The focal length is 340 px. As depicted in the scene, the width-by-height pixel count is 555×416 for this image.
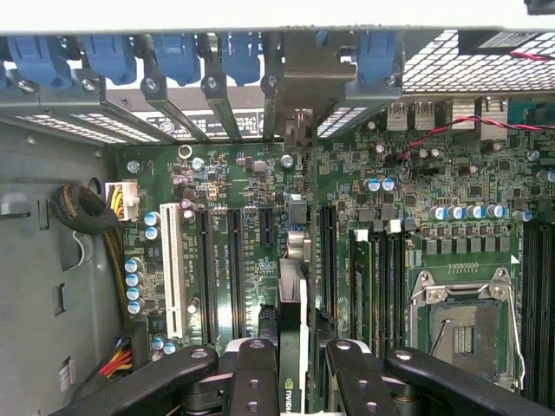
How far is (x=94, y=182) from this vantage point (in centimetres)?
20.7

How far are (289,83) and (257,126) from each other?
0.073 metres

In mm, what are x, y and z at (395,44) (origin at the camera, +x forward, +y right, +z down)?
(102, 36, -50)

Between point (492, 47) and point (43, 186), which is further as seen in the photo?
point (43, 186)

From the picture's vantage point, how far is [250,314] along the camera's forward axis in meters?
0.231

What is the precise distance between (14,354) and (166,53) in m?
0.132

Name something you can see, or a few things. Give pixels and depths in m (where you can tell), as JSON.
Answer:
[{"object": "motherboard", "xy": [243, 173], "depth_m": 0.225}, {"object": "gpu", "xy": [293, 295]}]

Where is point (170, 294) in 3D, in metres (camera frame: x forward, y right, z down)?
(0.217, -0.068, 0.052)

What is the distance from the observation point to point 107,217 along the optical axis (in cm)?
18.1

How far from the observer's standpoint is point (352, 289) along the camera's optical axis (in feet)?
0.752

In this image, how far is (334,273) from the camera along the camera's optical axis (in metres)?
0.228

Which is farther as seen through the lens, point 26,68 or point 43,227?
point 43,227

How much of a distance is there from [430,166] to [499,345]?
0.138 m

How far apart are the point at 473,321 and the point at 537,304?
0.154 ft

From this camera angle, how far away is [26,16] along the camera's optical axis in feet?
0.233

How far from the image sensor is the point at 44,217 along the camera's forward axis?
0.517 feet

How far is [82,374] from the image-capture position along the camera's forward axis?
0.603 feet
